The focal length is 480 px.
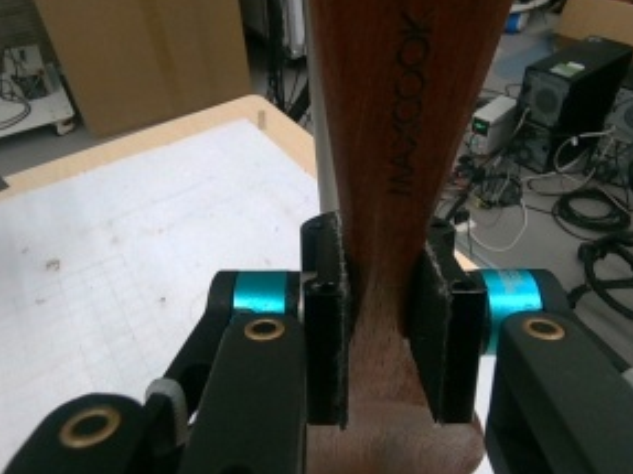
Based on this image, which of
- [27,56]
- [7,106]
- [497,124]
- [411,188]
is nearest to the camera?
[411,188]

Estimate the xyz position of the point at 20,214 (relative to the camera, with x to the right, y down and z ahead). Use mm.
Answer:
(-395, -30, 644)

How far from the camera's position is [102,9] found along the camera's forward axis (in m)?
1.804

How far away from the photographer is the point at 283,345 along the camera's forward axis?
6.4cm

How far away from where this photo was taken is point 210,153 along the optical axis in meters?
0.724

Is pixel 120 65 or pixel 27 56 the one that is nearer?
pixel 120 65

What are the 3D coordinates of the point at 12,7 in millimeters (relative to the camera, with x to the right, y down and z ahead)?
(-1443, -1090, 2277)

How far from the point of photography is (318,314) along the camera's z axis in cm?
7.7

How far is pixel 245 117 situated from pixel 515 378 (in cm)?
80.3

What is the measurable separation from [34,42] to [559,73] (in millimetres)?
2399

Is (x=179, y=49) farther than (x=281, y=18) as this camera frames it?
Yes

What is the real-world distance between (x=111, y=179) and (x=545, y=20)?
2.812 metres

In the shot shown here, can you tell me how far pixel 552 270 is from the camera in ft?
4.552

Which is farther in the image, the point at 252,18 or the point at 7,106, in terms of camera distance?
the point at 252,18

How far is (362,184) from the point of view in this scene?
74 millimetres

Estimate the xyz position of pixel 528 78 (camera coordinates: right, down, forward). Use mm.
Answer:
(695, -521, 1551)

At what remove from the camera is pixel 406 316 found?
9.4cm

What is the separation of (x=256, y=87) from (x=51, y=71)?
0.990m

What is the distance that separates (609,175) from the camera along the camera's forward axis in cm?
158.7

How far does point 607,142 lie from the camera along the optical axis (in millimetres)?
1534

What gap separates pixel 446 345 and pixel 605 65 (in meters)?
1.761

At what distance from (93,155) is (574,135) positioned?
57.20 inches

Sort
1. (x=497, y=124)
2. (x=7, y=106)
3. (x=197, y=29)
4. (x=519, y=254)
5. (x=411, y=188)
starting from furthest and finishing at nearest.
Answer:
(x=7, y=106) > (x=197, y=29) > (x=497, y=124) > (x=519, y=254) > (x=411, y=188)
